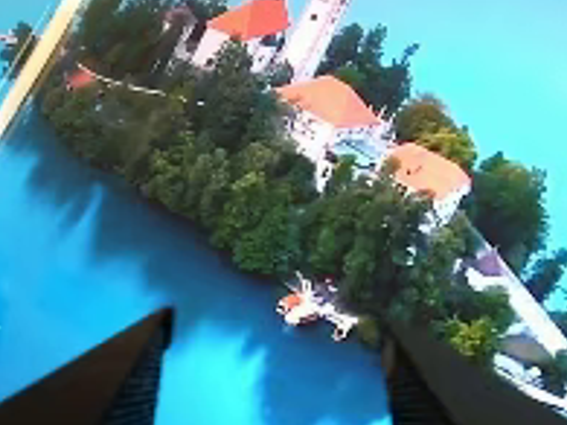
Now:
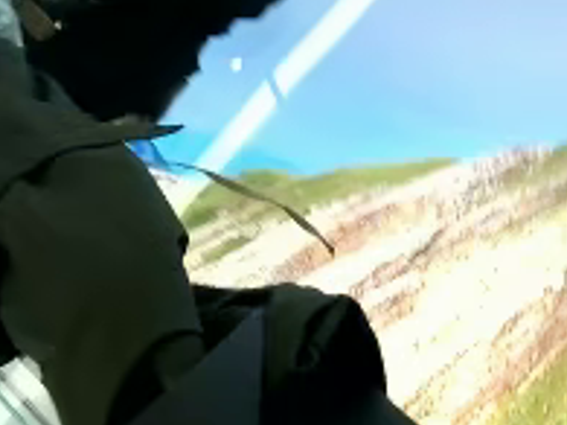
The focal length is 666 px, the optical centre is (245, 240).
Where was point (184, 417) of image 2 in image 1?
on the gripper
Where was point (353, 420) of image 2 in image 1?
on the gripper
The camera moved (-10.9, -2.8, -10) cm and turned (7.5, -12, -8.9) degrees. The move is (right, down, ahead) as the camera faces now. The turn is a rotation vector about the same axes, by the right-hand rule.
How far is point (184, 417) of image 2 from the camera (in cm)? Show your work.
In image 1: it moves with the camera, so can't triangulate
Estimated depth ≈ 10.8 cm
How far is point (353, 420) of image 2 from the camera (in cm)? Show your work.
In image 1: it moves with the camera, so can't triangulate
Estimated depth ≈ 10.8 cm
